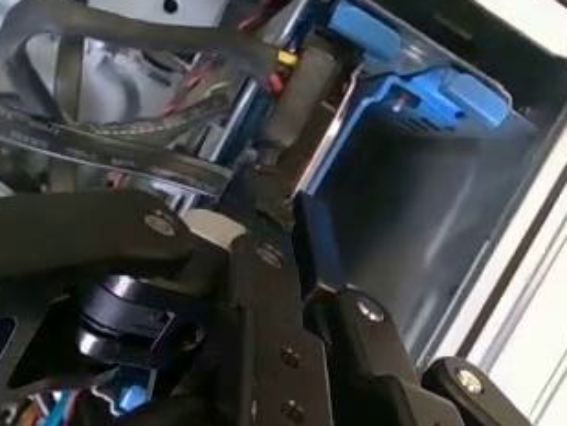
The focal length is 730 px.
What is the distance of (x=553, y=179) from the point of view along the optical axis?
0.575ft

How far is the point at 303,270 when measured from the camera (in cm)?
14.1

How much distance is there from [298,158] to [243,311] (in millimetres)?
78

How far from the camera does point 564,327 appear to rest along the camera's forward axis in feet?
1.239

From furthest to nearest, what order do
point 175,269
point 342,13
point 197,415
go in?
point 342,13 > point 175,269 > point 197,415

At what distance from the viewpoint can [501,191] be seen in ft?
0.641

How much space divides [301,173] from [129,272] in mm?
81

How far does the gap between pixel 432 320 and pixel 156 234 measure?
101mm

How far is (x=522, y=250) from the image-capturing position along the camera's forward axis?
176 millimetres

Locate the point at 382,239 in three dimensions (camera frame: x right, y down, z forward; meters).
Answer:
(0.033, 0.009, 0.245)

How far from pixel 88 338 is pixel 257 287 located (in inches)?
1.09

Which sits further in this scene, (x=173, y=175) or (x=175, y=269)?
(x=173, y=175)

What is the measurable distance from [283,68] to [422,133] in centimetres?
10.1

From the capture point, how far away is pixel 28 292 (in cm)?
9.1

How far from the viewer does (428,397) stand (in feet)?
0.332

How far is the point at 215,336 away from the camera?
0.339 ft

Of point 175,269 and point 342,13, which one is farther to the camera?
point 342,13

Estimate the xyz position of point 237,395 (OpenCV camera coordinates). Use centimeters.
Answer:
(-0.5, 2.1, 8.4)

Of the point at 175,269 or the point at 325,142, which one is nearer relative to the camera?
the point at 175,269

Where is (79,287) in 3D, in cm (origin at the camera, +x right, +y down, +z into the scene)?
(-2.9, 1.1, 10.1)

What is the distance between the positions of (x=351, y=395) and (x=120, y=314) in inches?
1.46

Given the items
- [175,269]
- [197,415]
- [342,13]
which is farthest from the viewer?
[342,13]

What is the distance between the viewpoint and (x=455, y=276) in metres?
0.192
